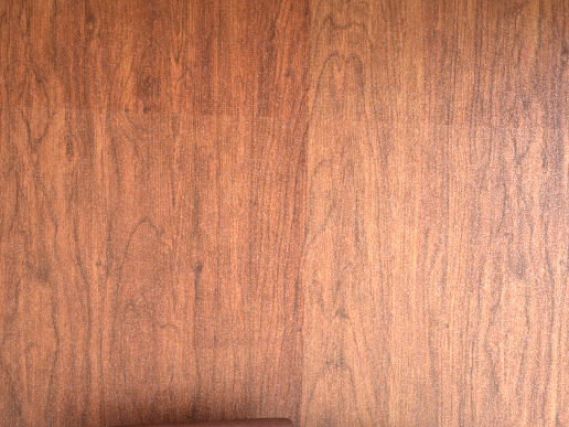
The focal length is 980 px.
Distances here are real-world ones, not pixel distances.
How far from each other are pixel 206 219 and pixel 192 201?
8cm

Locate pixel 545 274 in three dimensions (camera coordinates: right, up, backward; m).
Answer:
(0.98, -0.23, -3.76)

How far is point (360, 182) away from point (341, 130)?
193 millimetres

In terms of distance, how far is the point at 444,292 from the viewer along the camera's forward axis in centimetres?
361

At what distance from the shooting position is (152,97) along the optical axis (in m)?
3.22

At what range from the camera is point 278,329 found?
339 centimetres

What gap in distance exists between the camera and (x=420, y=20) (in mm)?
3551

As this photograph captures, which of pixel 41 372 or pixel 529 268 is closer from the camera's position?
pixel 41 372

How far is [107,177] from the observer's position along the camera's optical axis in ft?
10.4

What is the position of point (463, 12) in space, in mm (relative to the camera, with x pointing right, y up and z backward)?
(635, 711, -3610)

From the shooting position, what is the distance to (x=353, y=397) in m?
3.49

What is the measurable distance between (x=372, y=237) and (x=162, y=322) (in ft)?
2.67

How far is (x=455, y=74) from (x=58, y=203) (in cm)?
150

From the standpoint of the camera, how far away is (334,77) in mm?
3442

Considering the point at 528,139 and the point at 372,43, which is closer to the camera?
the point at 372,43

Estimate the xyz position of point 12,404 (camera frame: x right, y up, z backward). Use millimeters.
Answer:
(-876, -613, -3069)

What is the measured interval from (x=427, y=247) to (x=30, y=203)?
4.67ft

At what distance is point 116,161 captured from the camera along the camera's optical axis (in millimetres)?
3178

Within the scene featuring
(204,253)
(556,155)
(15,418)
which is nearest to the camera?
(15,418)

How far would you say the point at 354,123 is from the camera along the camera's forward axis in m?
3.47

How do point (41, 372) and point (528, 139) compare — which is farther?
point (528, 139)

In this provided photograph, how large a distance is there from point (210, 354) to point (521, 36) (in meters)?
1.63

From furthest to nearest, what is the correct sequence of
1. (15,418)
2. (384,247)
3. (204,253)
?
(384,247), (204,253), (15,418)
